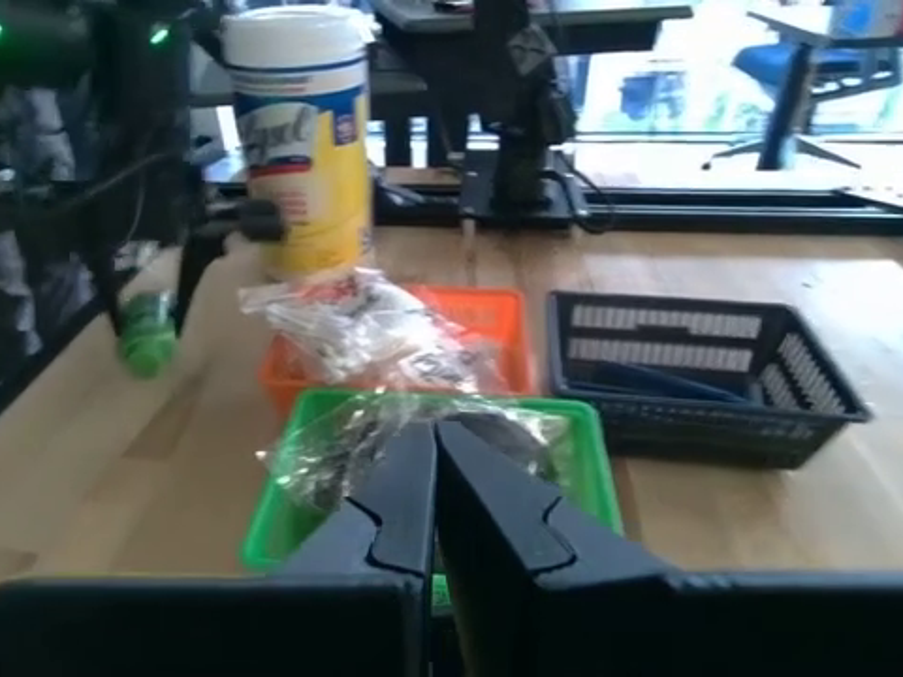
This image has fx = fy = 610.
Input: Need depth of the small green bottle from the camera. (in metres)
Output: 0.413 metres
Input: Quick one: is the small green bottle under 0.071 metres wide?
Output: yep
Input: Which one's nearer, the black basket at <723, 384> or the green basket at <285, 523>?
Output: the green basket
